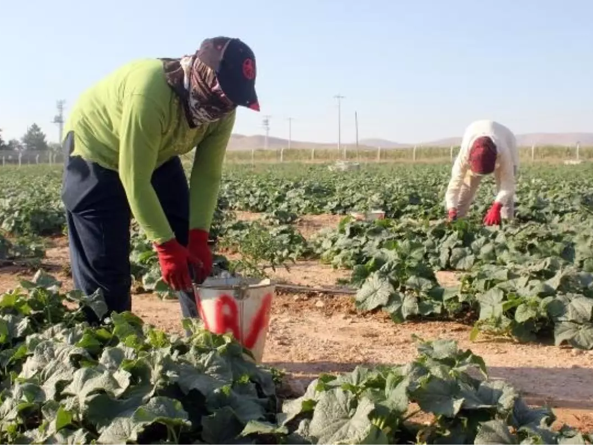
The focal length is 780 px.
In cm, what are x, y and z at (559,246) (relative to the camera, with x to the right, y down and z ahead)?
(213, 19, 633)

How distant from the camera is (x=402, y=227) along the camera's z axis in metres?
7.69

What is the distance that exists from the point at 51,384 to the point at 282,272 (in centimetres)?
440

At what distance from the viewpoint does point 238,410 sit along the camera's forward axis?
278cm

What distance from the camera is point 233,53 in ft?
11.0

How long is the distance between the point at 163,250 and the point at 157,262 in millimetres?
2738

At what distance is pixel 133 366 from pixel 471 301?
2837mm

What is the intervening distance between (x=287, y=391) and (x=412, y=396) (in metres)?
1.06

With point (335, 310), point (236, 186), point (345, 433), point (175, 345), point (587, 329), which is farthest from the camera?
point (236, 186)

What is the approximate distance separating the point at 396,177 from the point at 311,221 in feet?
33.3

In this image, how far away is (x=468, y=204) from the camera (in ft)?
28.3

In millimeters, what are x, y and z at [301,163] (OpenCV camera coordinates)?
(259, -3231, 43250)

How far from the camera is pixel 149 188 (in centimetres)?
355

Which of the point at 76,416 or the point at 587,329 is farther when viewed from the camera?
the point at 587,329

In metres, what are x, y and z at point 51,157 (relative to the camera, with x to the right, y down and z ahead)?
(-18.75, -4.95, 60.19)

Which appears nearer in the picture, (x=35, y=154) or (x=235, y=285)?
(x=235, y=285)

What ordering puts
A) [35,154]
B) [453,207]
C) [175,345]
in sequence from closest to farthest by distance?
[175,345] → [453,207] → [35,154]

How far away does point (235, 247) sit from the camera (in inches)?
319

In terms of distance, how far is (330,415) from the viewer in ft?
8.44

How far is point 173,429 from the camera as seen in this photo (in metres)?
2.64

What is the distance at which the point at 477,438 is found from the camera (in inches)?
97.1

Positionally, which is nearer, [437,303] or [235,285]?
[235,285]

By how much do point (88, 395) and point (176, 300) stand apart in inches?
132
